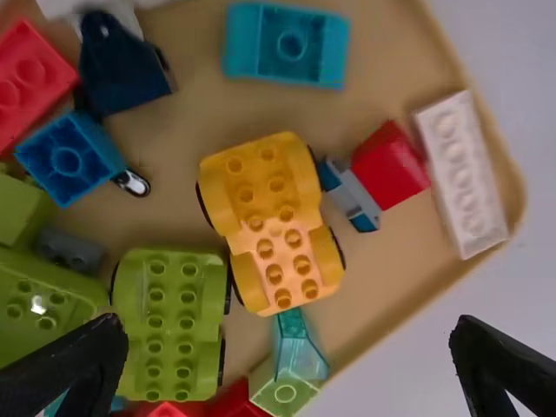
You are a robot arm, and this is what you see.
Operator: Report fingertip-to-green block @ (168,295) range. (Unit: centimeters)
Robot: 10.8 centimeters
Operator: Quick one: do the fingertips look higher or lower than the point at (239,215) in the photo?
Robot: lower
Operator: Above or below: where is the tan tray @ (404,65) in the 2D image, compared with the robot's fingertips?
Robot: above
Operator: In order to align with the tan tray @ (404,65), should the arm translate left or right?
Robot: right
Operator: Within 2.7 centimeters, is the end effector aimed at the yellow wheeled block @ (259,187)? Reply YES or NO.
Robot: YES
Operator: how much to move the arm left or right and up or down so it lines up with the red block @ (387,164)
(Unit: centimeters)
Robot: right by 5.1 centimeters and up by 1.8 centimeters
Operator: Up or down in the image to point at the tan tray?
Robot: up
